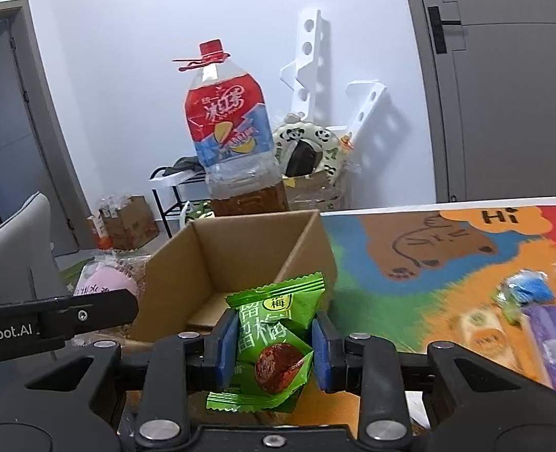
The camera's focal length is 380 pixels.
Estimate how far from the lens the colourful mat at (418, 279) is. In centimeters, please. I'd estimate 40 cm.
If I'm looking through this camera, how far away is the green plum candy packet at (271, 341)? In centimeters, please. About 13 cm.
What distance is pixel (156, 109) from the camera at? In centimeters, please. I'd say 227 cm.
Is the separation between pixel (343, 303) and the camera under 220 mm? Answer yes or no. No
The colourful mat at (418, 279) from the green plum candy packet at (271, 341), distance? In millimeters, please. Estimated: 318 mm.
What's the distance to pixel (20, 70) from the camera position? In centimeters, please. Pixel (20, 70) sits about 224 cm away.
